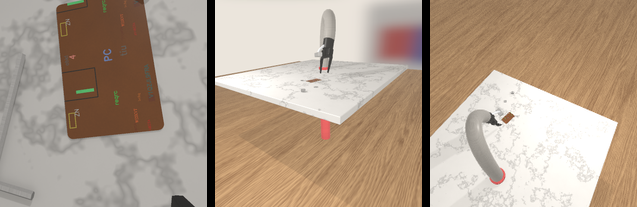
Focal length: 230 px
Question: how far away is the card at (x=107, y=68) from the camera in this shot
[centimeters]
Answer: 13.8 centimeters

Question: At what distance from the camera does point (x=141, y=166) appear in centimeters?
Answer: 12.9 centimeters

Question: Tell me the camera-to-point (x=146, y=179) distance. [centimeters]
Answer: 12.8 centimeters

